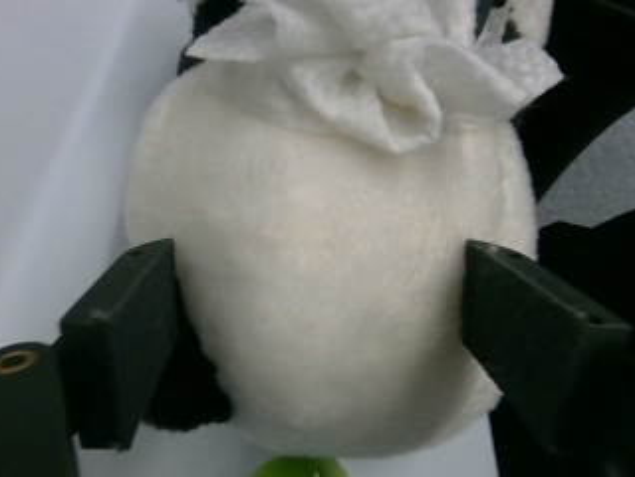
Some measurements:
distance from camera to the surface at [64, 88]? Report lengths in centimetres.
Roughly 21.7 centimetres from the viewpoint.
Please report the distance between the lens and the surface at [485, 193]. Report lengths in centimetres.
Somewhere near 11.5 centimetres.
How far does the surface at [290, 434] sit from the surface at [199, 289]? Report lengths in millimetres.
Somewhere around 49 millimetres.
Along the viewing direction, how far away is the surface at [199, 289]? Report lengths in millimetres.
The depth is 95 millimetres.
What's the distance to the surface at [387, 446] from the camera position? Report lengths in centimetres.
Roughly 12.0 centimetres from the viewpoint.
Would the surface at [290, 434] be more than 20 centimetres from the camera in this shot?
No
